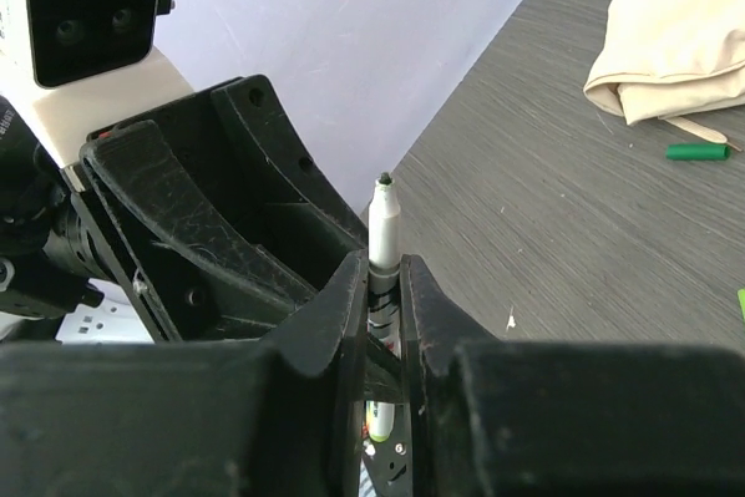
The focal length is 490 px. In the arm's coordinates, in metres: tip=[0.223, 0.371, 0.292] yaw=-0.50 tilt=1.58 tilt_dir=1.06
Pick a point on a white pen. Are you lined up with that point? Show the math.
White pen: at (383, 211)
Spot straight below the gripper: (714, 440)
Offset right in the image ≈ 0.022 m (as if seen from straight overhead; perspective puts the point's pixel left of the landing spot)
Offset up in the image ≈ -0.004 m
Image right, in the arm's axes = (cos(yaw), sin(yaw)) = (cos(-0.50), sin(-0.50)) = (0.878, -0.479)
Image up, in the arm's axes = (-sin(yaw), cos(yaw)) = (0.479, 0.878)
Move = offset right · image right + offset up · image up = 0.022 · (0.878, -0.479) + (-0.004) · (0.479, 0.878) = (0.017, -0.014) m
Target = tip + move = (0.223, 0.371) + (0.017, -0.014) = (0.240, 0.357) m
Distance to move = √(0.017² + (-0.014)²) = 0.022 m
Lined up (within 0.02 m)? 0.022 ≥ 0.02, so no
